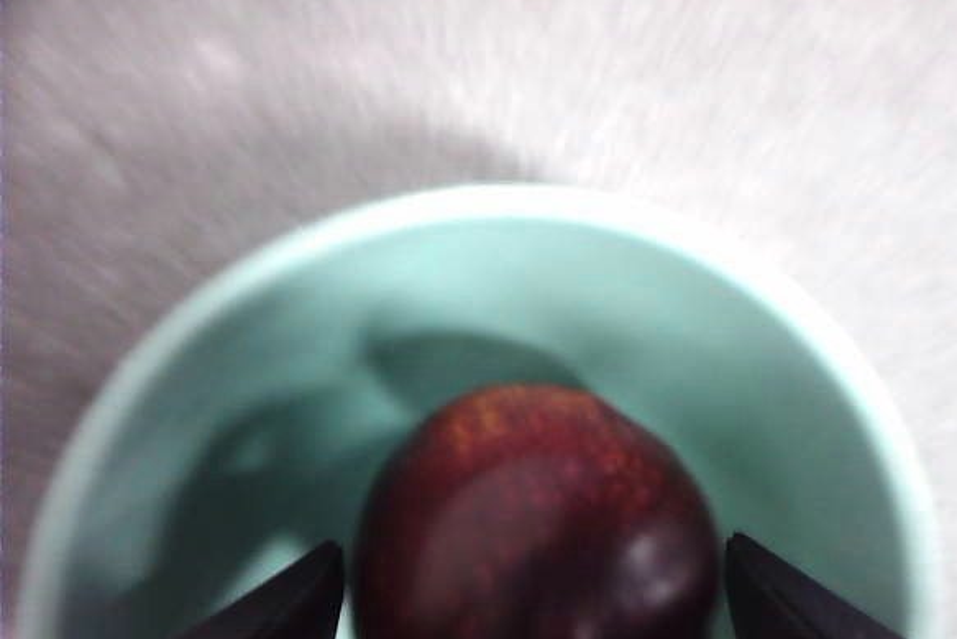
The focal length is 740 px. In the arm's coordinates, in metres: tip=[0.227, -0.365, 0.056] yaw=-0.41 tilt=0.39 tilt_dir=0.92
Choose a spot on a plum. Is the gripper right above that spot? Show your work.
Plum: pixel (534, 579)
Where the gripper would land: (543, 559)
Error right in the image ≈ -0.004 m
Error up in the image ≈ 0.002 m
Image right, in the arm's axes = (cos(yaw), sin(yaw)) = (cos(-0.41), sin(-0.41)) = (0.917, -0.399)
Image up, in the arm's axes = (-sin(yaw), cos(yaw)) = (0.399, 0.917)
Move = error right × image right + error up × image up = -0.004 × (0.917, -0.399) + 0.002 × (0.399, 0.917) = (-0.003, 0.003) m
New position = tip + move = (0.227, -0.365) + (-0.003, 0.003) = (0.224, -0.362) m
Distance to move = √((-0.003)² + 0.003²) = 0.004 m
Lined up (within 0.02 m)? 0.004 < 0.02, so yes
